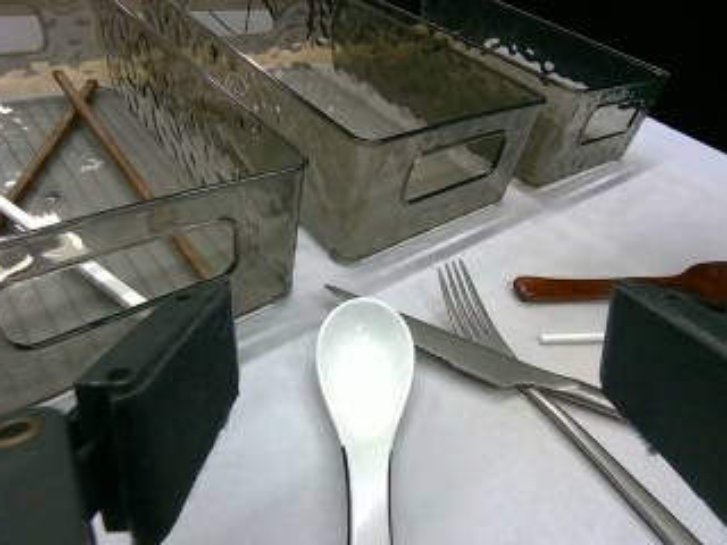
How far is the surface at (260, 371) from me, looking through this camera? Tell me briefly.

In camera coordinates, the surface at (260, 371) has a depth of 21.4 centimetres.

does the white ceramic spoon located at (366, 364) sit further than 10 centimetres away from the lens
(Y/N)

Y.

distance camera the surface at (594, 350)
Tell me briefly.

The distance between the lens and the surface at (594, 350) is 25.3 centimetres.

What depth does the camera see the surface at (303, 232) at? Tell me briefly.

The camera sees the surface at (303, 232) at a depth of 28.9 centimetres.

